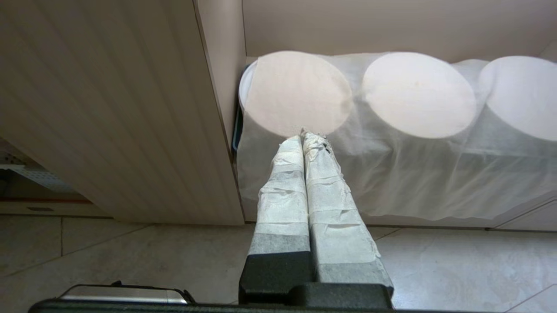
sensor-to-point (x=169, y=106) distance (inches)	16.2
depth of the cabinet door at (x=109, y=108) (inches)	16.4
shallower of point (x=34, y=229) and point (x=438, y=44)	point (x=438, y=44)
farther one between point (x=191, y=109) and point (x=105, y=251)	point (x=105, y=251)
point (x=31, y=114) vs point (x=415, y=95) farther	point (x=415, y=95)
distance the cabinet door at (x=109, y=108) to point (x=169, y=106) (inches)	3.7
